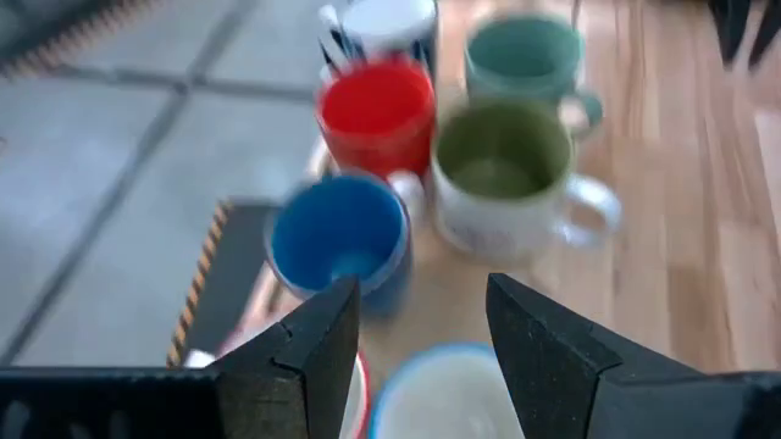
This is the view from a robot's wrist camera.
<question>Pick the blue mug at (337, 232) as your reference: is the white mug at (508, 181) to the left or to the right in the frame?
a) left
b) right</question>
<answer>b</answer>
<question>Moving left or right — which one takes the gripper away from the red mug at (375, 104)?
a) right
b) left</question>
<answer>a</answer>
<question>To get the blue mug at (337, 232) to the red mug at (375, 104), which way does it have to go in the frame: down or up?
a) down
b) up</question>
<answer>b</answer>
